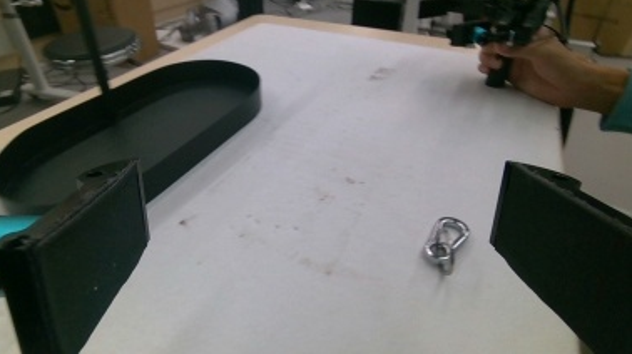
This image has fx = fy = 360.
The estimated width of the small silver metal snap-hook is 2 centimetres.
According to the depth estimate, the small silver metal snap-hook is 26 centimetres from the camera.
